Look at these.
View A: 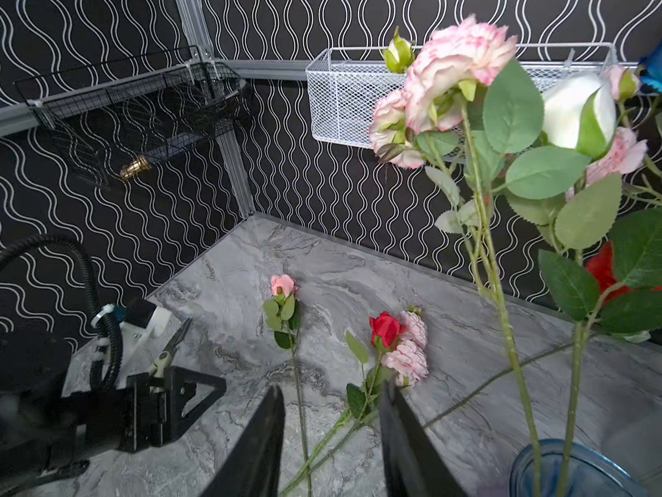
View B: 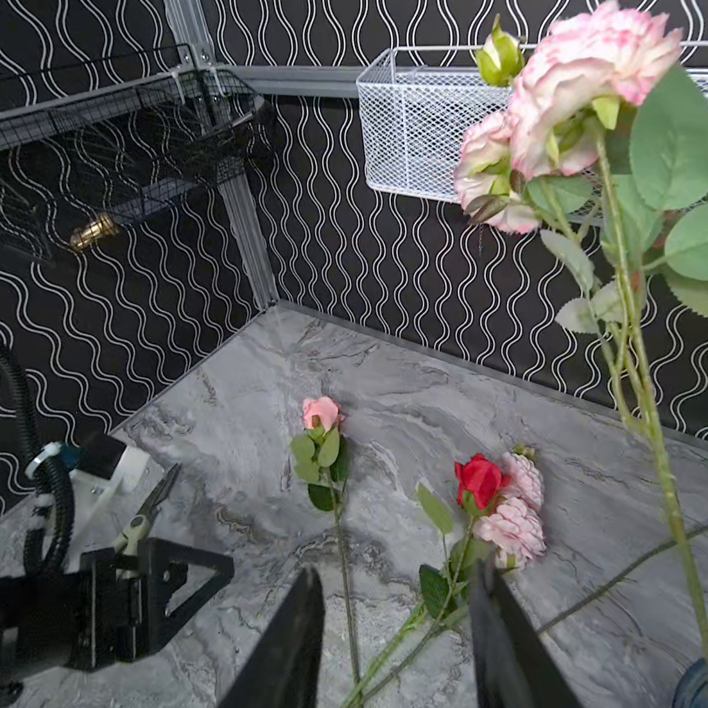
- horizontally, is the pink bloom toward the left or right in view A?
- right
